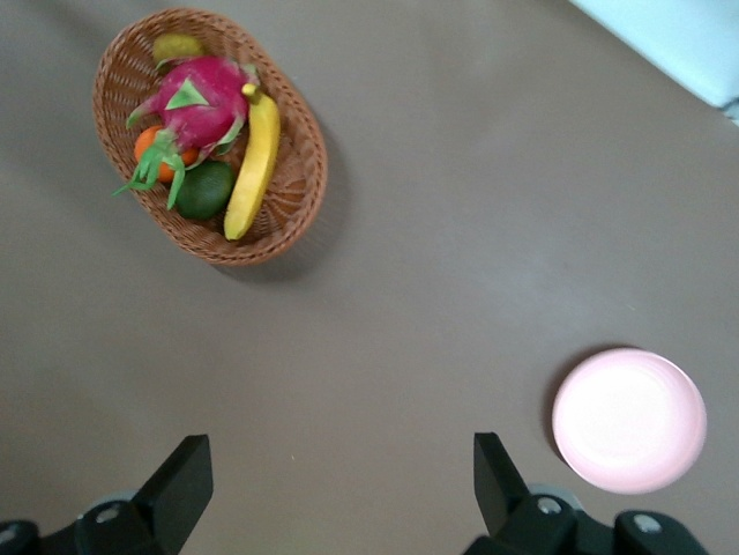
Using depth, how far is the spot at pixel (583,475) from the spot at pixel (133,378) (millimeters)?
about 670mm
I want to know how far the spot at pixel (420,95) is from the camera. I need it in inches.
about 24.2in
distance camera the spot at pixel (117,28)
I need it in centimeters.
about 63.1cm
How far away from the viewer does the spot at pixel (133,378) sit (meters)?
about 0.670m
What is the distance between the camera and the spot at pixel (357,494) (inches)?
about 26.1in
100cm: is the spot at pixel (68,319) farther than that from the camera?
no
